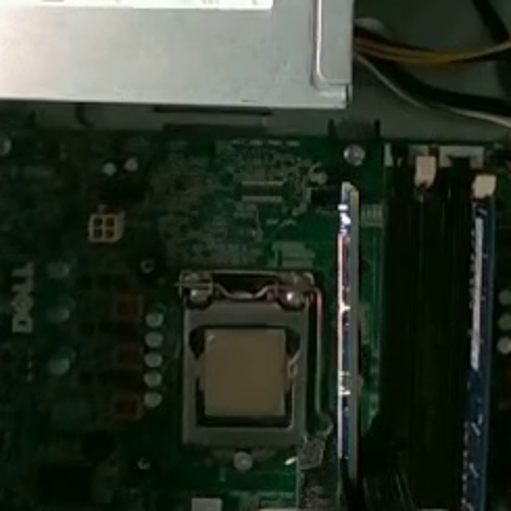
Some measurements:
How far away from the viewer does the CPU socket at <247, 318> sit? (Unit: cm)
30.5 centimeters
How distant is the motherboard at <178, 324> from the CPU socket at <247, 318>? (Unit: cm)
2.6 centimeters
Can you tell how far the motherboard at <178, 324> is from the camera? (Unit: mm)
307 millimeters
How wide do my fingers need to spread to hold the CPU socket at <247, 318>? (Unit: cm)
4.5 centimeters
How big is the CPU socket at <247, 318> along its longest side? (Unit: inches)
2.6 inches
